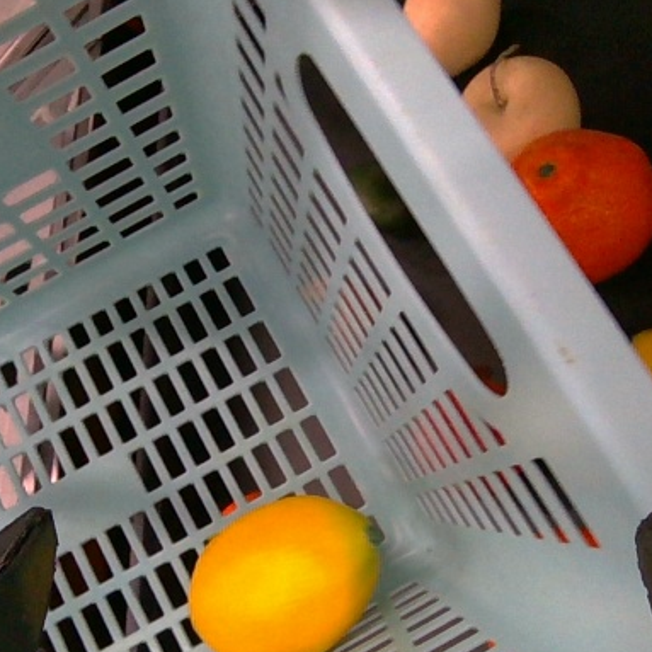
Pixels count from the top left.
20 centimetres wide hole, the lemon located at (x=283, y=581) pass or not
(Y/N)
Y
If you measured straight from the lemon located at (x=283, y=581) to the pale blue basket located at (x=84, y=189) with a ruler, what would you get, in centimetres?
18.6 centimetres
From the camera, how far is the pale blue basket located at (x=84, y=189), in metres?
0.294 metres
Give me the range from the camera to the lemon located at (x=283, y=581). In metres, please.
0.268 metres
